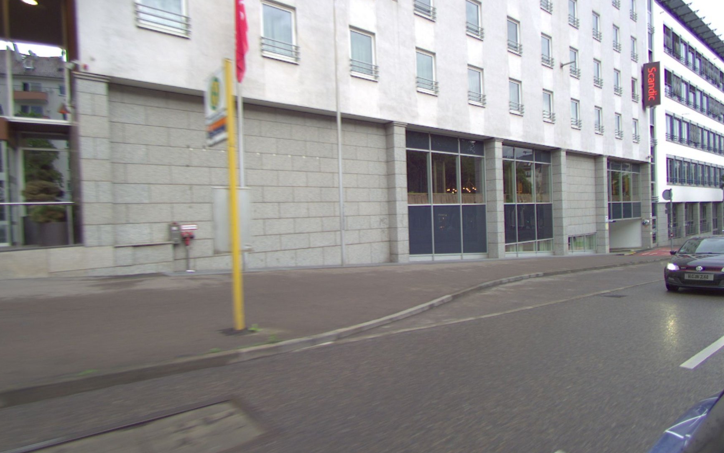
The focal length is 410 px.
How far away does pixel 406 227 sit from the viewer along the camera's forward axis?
50.0ft

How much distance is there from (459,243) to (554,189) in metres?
8.88

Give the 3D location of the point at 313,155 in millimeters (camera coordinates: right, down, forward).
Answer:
(-1543, -2183, 13233)

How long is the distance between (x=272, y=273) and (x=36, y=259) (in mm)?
4862

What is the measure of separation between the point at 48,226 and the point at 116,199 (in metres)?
1.45

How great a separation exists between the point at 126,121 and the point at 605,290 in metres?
12.6

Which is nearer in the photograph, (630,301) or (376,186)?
(630,301)

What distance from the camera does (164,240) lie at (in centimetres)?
993

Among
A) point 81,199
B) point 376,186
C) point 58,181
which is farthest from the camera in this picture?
point 376,186

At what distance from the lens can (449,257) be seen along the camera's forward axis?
17.6 m

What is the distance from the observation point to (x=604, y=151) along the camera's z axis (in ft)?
86.6

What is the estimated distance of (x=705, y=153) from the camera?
1648 inches

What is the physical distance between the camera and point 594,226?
26704mm

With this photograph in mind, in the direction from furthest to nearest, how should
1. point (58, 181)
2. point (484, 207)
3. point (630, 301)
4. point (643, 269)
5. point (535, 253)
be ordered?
1. point (535, 253)
2. point (484, 207)
3. point (643, 269)
4. point (58, 181)
5. point (630, 301)

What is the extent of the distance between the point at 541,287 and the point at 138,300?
940 cm

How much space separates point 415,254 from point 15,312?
12735mm

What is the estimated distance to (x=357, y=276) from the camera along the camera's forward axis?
1039cm

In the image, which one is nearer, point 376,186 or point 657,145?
point 376,186

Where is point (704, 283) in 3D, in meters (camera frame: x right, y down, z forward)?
(8.36, 1.34, 10.48)

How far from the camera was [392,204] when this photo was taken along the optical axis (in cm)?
1518

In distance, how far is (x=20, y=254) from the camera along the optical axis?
26.6ft

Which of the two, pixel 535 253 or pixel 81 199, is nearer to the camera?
pixel 81 199

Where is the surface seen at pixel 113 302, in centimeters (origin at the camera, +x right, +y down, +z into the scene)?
(-393, 116, 642)
